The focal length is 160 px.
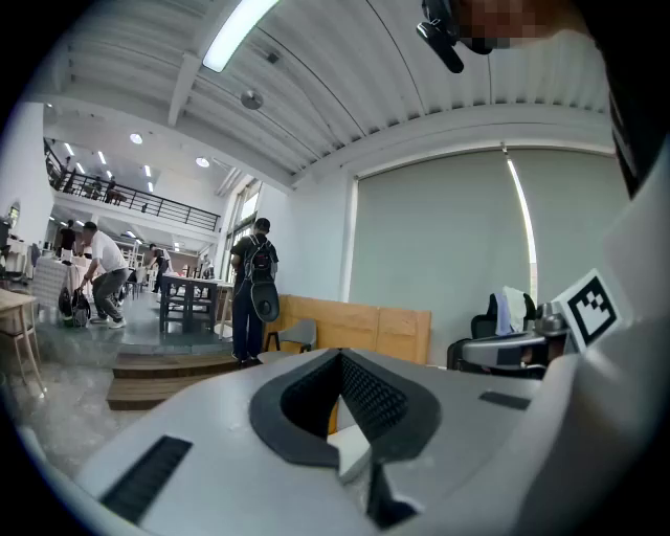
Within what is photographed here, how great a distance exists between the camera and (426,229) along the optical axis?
1324 mm

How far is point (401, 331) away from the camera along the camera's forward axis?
1124 mm

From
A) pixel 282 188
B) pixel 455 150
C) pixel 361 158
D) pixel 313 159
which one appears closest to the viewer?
pixel 455 150

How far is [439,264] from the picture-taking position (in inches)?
48.20

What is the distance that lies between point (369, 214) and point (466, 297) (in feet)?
4.174

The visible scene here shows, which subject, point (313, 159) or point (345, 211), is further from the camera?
point (313, 159)

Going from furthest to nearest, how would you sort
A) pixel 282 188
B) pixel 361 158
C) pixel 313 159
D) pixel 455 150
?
pixel 282 188
pixel 313 159
pixel 361 158
pixel 455 150

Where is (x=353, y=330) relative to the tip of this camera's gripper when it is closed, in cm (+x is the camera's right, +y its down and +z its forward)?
(13.4, 50.1, 124.6)

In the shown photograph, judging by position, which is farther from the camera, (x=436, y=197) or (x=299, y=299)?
(x=299, y=299)

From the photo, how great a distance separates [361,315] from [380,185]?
4.732 ft

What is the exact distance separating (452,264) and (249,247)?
6.433 feet

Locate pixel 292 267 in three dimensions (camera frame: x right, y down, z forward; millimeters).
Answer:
(-599, -14, 2061)

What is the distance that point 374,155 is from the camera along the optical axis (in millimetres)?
1554

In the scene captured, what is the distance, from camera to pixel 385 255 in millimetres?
1524

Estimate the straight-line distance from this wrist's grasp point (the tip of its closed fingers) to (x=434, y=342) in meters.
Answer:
1.431

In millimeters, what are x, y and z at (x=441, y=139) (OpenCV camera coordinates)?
(1023, -1274, 1131)

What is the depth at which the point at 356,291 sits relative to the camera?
1647mm

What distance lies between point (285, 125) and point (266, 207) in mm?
1781

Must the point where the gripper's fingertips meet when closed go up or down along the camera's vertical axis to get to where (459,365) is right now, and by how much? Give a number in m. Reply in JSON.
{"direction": "down", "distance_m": 0.660}

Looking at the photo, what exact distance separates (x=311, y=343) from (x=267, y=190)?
3241 mm

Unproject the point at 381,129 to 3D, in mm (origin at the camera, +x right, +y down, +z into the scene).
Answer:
(496, -1570, 1403)

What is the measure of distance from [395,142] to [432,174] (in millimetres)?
527

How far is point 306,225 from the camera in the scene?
203.9cm

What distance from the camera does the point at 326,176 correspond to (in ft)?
6.561

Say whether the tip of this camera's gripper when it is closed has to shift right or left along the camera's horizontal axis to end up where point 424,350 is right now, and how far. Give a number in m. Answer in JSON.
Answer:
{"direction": "right", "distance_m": 0.629}

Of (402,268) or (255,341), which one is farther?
(255,341)

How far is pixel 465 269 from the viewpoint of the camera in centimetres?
109.3
